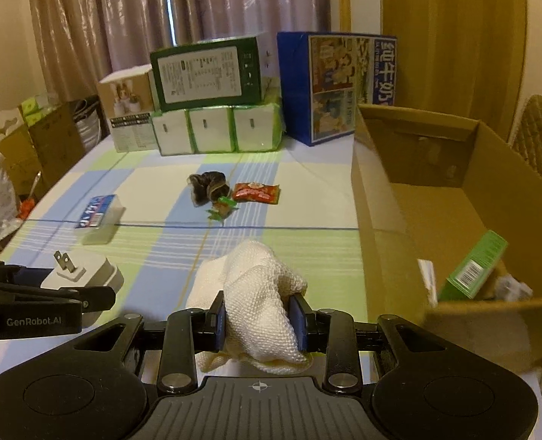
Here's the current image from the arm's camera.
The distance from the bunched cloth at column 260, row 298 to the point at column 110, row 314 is 245 mm.
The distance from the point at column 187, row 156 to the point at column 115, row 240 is 249 mm.
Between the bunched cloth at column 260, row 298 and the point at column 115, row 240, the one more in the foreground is the bunched cloth at column 260, row 298.
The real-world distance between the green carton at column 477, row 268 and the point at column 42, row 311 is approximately 337 mm.
